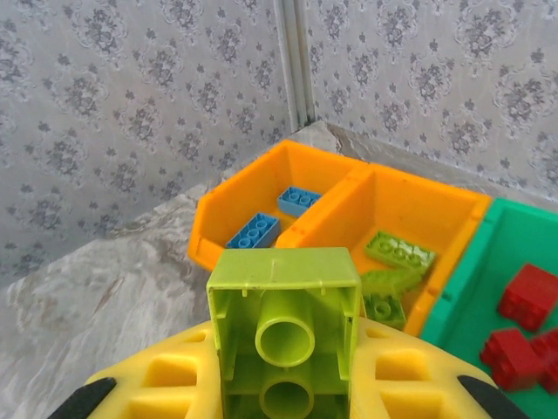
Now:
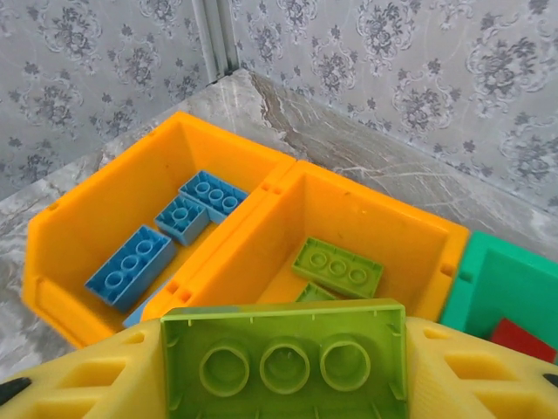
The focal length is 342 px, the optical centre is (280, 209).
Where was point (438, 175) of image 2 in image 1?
[480, 185]
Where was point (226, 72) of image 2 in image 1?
[305, 124]
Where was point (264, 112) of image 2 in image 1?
[338, 148]
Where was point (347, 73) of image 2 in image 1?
[403, 117]
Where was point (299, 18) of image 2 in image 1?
[364, 80]
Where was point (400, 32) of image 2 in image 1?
[441, 83]
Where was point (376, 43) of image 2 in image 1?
[423, 92]
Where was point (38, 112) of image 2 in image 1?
[179, 150]
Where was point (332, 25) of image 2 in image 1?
[390, 83]
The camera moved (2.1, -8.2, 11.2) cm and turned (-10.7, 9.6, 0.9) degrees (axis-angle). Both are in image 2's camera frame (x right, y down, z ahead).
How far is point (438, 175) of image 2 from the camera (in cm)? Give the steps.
In image 1: (480, 185)
Lens distortion: small
With the camera's turn undone = (480, 185) rotated by (10.7, -9.6, -0.9) degrees = (413, 121)
Disparity in y = 121 - 175 = -54 px
Pixels from centre = 121 - 209 = -88 px
Depth = (focal length · move down - pixels from centre · move ahead) / disparity = (342 · (-8.2) - (-88) · 11.2) / (-54) = (-2804.4 - (-985.6)) / (-54) = -1818.8 / (-54) = 33.7 cm
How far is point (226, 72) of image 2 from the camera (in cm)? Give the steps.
In image 1: (305, 124)
Lens distortion: small
With the camera's turn undone = (305, 124) rotated by (10.7, -9.6, -0.9) degrees = (245, 52)
Disparity in y = 52 - 72 = -20 px
Pixels from centre = 52 - 209 = -157 px
Depth = (focal length · move down - pixels from centre · move ahead) / disparity = (342 · (-8.2) - (-157) · 11.2) / (-20) = (-2804.4 - (-1758.4)) / (-20) = -1046 / (-20) = 52.3 cm
